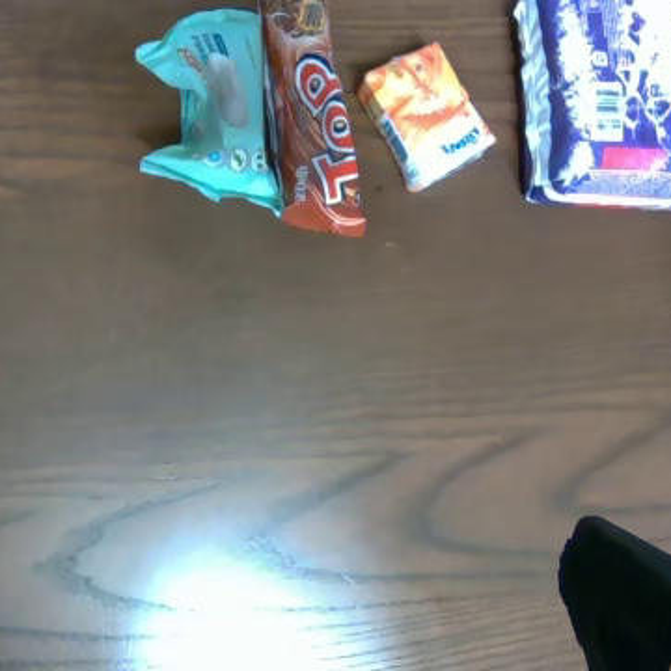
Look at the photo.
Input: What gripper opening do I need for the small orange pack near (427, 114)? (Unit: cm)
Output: Approximately 5.5 centimeters.
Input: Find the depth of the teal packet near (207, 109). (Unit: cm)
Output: Roughly 32.8 centimeters from the viewpoint.
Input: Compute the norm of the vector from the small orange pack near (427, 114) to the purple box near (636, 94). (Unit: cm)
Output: Looks like 11.4 centimeters.
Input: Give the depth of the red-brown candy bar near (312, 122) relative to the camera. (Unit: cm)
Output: 33.7 centimeters from the camera.
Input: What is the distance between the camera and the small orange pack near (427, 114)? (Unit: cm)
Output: About 34.6 centimeters from the camera.
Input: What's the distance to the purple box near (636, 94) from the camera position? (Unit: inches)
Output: 13.1 inches, roughly.
